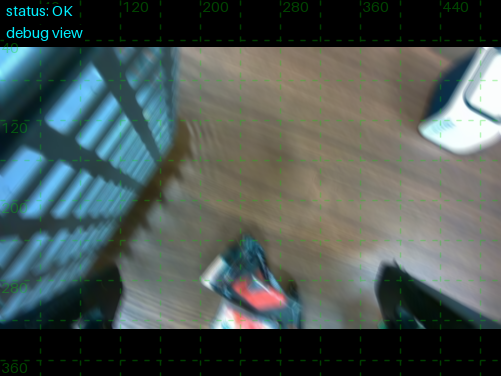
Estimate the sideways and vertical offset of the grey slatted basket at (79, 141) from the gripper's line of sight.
left by 74 millimetres / up by 43 millimetres
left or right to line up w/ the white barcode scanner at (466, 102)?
right
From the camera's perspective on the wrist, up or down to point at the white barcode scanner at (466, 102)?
up
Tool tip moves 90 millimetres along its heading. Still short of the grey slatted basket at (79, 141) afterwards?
no
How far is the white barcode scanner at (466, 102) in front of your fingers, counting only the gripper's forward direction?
around 290 millimetres
